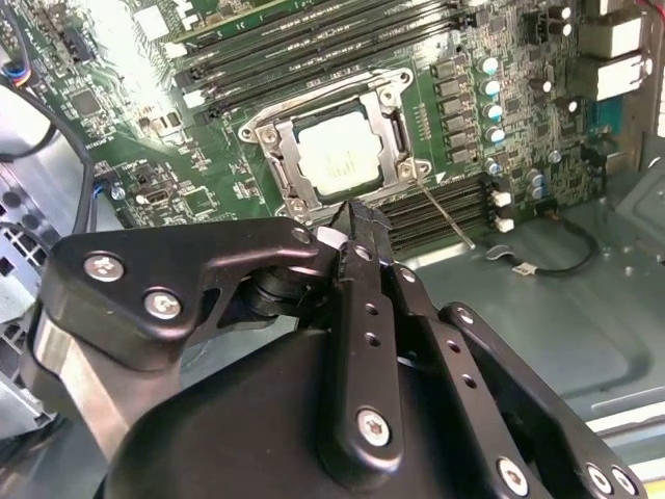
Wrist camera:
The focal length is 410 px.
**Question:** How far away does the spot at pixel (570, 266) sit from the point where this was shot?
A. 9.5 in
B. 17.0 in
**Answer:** A. 9.5 in

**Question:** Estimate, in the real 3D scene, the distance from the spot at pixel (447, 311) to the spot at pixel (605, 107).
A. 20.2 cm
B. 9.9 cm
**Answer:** A. 20.2 cm

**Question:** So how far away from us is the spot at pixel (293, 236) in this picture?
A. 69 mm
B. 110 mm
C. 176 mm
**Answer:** B. 110 mm

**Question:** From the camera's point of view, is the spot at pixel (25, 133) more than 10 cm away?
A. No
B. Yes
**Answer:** B. Yes

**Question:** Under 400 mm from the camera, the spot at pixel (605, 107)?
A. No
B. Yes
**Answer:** B. Yes

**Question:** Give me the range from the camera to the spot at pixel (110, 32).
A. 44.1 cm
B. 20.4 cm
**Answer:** B. 20.4 cm

